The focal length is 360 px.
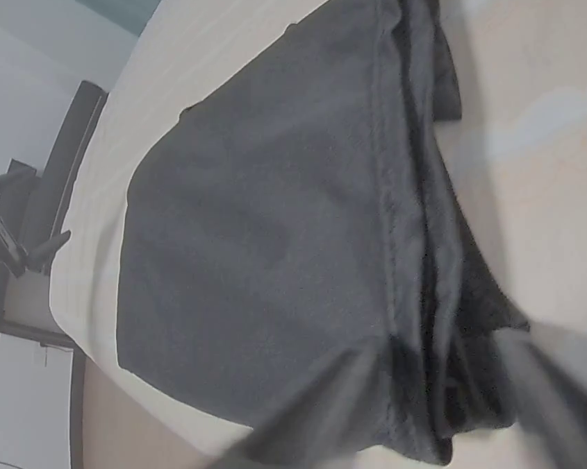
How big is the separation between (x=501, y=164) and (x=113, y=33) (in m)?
2.922

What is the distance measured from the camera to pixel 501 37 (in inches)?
4.29

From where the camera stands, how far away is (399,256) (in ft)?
0.420

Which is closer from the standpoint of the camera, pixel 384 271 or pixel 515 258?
pixel 515 258

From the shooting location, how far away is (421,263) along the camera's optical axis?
122 millimetres

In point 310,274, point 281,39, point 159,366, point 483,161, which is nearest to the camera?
point 483,161

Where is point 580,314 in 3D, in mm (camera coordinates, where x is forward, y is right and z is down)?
(75, 72, 25)

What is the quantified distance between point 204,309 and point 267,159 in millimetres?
104

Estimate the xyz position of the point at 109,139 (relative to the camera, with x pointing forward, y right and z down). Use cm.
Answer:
(79.8, -42.0, -18.9)

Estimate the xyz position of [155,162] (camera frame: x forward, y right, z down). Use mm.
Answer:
(331, -125, -59)

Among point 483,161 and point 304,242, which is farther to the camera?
point 304,242

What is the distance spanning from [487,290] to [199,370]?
0.649 feet

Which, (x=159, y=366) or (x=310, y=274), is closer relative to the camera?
(x=310, y=274)

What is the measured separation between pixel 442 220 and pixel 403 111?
2.00 inches

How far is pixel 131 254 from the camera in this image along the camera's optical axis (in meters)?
0.351

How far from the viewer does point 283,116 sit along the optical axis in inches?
8.14

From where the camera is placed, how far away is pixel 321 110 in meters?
0.181

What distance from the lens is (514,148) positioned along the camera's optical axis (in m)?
0.099

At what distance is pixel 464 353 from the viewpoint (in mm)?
113

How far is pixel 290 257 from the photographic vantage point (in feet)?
0.592

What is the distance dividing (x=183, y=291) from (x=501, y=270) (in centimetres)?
21.9

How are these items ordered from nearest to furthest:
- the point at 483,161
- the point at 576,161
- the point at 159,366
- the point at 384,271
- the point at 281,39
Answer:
1. the point at 576,161
2. the point at 483,161
3. the point at 384,271
4. the point at 281,39
5. the point at 159,366

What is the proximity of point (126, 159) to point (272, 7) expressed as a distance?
1.234ft
